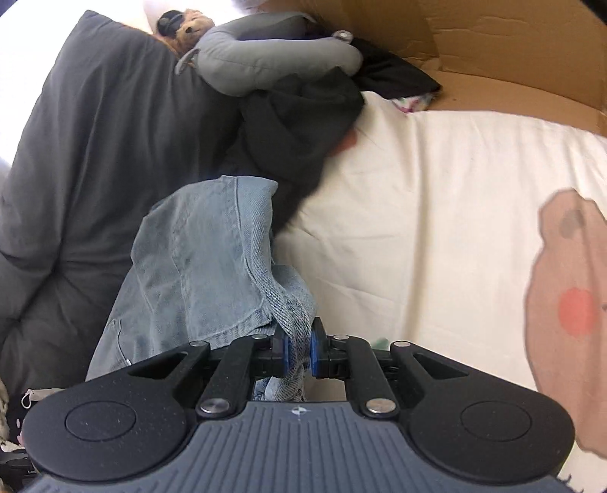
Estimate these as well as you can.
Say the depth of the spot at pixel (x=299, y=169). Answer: 297 millimeters
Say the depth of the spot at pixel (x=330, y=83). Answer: 290 millimeters
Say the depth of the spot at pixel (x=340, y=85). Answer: 286 millimeters
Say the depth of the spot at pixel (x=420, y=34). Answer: 333 millimeters
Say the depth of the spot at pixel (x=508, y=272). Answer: 172 millimeters
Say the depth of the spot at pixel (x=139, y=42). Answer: 322 millimeters
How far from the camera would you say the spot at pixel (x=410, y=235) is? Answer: 233 millimeters
